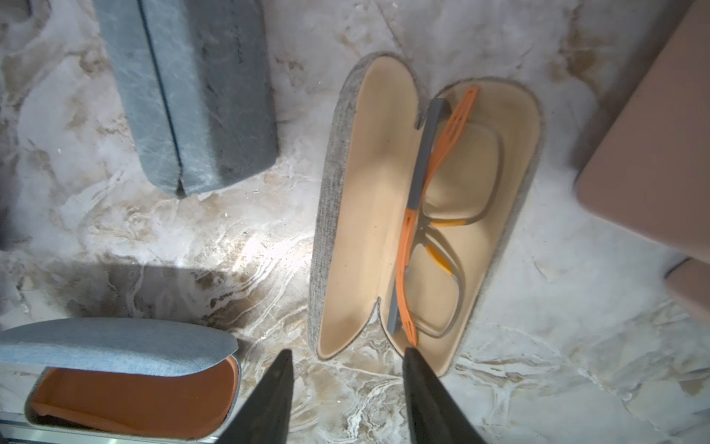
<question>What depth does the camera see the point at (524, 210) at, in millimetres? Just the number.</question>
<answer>162</answer>
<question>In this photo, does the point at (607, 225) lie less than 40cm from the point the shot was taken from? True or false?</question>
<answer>true</answer>
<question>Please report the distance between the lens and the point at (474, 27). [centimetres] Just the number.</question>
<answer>13.2</answer>
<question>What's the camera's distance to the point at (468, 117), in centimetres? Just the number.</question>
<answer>11.9</answer>
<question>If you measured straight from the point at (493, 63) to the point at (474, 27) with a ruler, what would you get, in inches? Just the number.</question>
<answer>0.8</answer>
